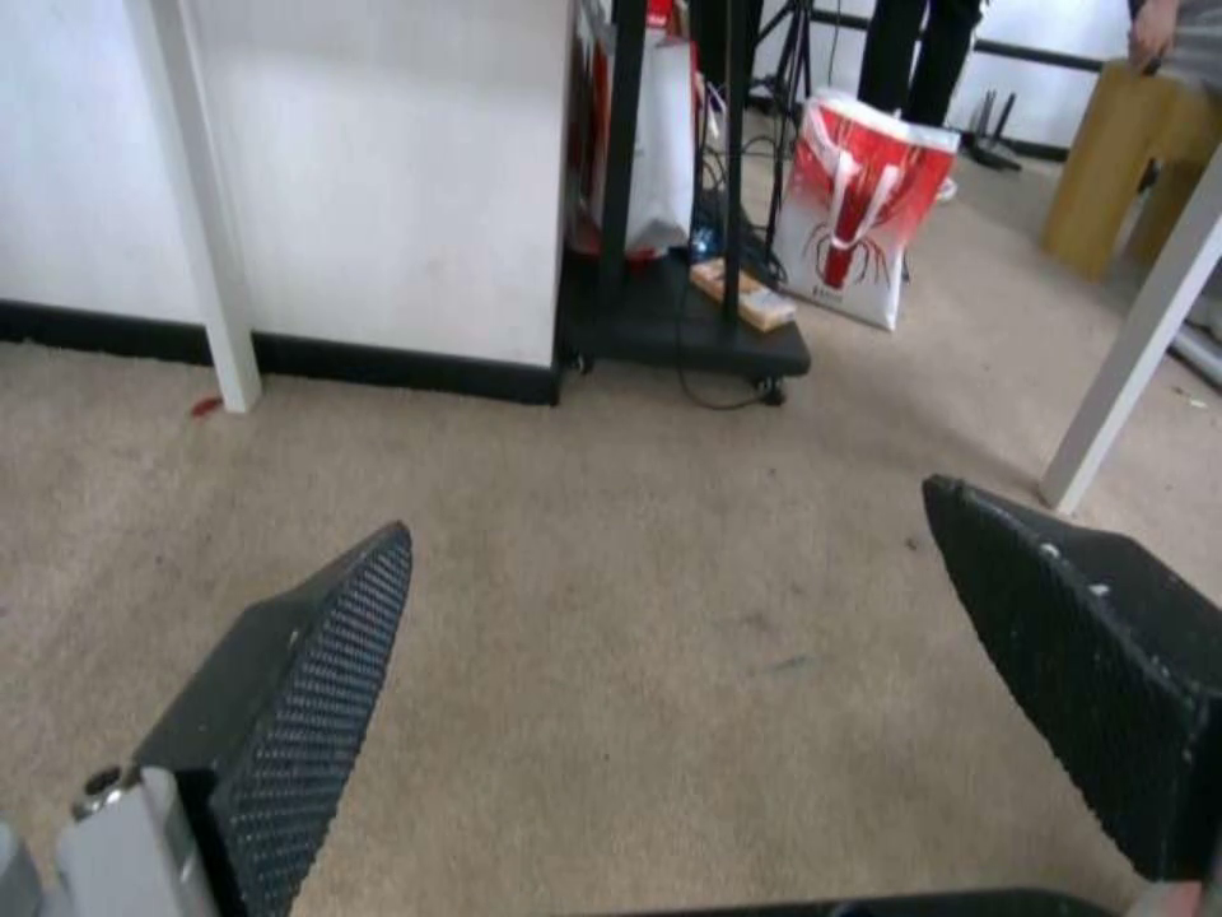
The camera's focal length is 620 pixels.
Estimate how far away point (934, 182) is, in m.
1.148
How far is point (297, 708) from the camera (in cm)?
7.9
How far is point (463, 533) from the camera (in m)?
0.732
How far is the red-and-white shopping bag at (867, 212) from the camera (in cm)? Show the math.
True span: about 25.1 cm
Opposite edges: (788, 184), (915, 229)
Apparent span = sqrt((915 - 788)^2 + (229 - 184)^2) = 135 px
Depth = focal length * true span / apparent span = 620 * 25.1 / 135 = 115.3 cm
